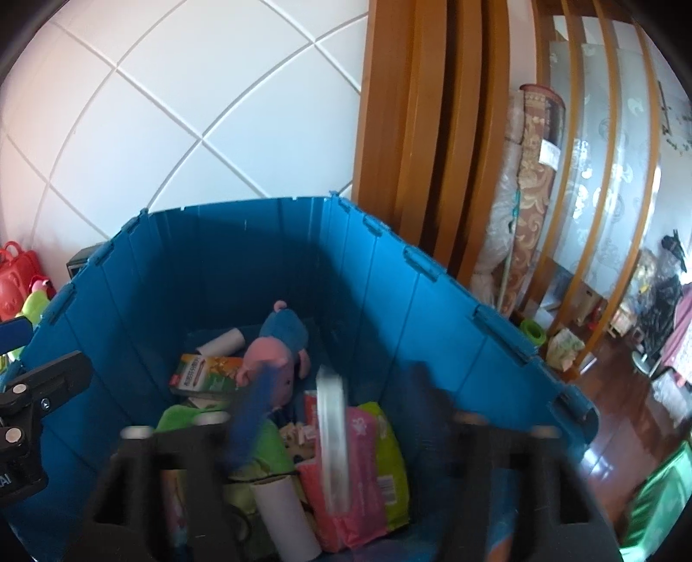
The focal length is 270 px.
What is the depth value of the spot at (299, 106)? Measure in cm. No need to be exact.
58 cm.
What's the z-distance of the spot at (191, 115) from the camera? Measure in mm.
498 mm.
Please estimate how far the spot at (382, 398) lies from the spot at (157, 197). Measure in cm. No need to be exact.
75 cm.
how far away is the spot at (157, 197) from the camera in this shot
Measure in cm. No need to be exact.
58 cm.
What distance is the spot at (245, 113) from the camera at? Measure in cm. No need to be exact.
55 cm.
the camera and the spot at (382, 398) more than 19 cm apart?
Yes.
